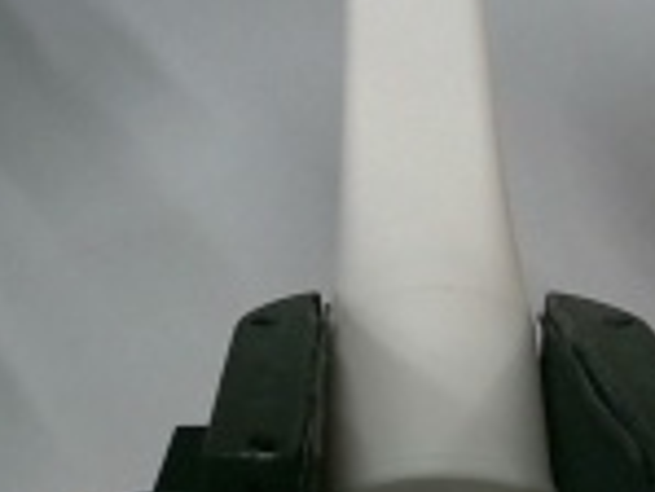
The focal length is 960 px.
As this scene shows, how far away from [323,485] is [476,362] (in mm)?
17

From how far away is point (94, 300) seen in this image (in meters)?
0.208

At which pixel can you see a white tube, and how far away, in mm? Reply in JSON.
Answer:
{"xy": [419, 226], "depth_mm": 93}

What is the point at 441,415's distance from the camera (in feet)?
0.264

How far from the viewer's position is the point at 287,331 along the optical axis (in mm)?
88

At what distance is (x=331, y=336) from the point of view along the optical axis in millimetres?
92

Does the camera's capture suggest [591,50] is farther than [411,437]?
Yes

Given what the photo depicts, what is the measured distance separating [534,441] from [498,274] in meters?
0.016

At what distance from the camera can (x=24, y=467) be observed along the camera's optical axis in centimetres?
19.3

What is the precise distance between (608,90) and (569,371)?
0.127 m

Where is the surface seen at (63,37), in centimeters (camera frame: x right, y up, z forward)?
(-6.8, 5.3, 25.1)

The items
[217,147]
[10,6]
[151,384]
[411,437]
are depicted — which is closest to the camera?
[411,437]

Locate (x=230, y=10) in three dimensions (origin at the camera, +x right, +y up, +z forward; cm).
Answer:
(-2.3, 5.7, 23.9)

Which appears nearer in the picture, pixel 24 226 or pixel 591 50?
pixel 591 50

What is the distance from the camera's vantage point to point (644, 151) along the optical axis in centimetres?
18.9

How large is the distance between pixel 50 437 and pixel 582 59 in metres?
0.136

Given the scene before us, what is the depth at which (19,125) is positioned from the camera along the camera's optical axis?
240mm

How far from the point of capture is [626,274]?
0.584 ft
